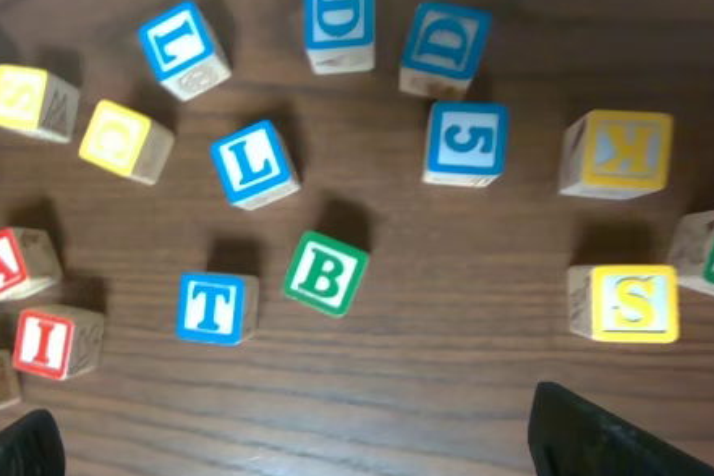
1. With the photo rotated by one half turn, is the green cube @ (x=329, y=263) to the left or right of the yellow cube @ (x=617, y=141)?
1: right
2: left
1: right
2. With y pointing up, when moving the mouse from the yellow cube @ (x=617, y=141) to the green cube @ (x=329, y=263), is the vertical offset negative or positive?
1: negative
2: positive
1: negative
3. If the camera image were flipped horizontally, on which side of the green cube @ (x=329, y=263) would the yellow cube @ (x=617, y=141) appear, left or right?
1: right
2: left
2: left
